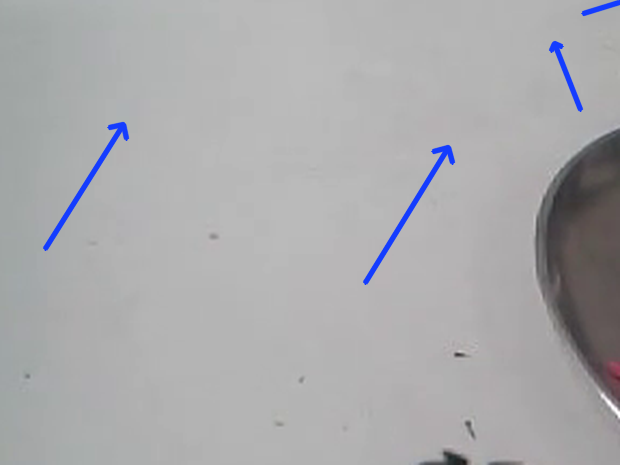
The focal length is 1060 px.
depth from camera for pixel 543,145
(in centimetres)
46.4 centimeters
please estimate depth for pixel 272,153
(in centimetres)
44.3 centimeters
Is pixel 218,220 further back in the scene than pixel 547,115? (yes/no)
no
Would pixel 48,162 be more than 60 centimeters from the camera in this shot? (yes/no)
no
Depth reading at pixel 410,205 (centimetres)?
42.0 centimeters
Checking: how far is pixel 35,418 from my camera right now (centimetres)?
32.1 centimeters
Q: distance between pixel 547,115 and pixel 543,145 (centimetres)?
2.9 centimeters
